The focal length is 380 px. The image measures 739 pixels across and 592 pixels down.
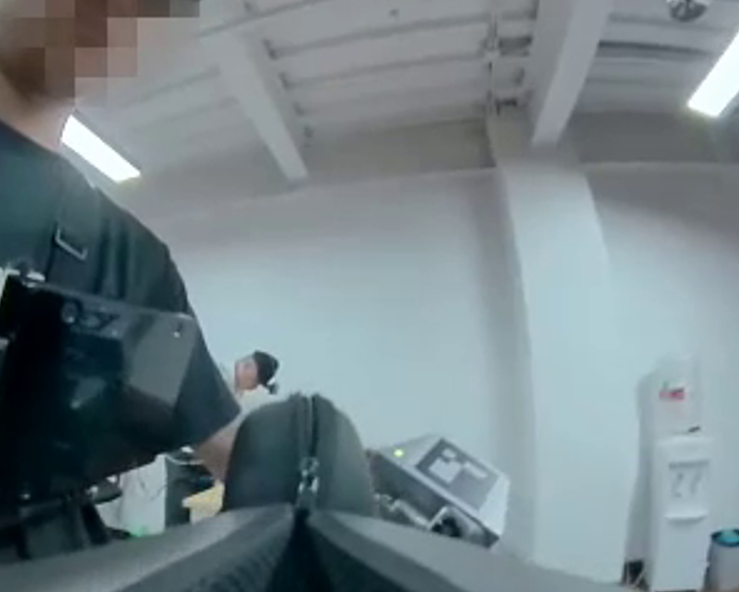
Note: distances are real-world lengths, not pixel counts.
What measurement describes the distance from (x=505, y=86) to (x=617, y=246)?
4.163ft

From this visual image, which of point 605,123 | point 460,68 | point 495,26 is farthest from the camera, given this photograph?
point 605,123

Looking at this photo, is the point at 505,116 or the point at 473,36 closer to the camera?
the point at 473,36

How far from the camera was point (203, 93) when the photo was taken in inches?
81.83

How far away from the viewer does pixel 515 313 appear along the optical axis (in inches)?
91.75

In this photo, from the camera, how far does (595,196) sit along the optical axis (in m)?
2.494

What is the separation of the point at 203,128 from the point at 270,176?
0.610 m

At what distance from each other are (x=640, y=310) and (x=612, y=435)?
2.825 feet

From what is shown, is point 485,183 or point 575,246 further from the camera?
point 485,183

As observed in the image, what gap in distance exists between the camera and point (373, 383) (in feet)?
7.864

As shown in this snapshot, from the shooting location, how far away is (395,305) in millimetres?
2490

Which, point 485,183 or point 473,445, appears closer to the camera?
point 473,445

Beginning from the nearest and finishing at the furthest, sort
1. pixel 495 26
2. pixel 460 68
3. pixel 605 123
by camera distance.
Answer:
pixel 495 26, pixel 460 68, pixel 605 123

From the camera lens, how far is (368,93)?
2300mm

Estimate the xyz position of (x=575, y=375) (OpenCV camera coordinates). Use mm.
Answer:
(1147, 426, 1995)

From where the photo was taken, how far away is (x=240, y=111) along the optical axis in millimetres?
2288

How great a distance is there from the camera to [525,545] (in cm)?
201.6

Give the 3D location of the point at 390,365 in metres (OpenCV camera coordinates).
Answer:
(0.141, 0.446, 2.408)

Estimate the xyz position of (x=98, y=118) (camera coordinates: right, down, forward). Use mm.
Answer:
(-1813, -1268, 2047)

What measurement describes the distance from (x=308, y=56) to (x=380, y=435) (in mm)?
2331

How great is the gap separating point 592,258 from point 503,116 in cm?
110.0

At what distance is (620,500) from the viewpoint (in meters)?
1.830

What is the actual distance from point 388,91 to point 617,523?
2911mm
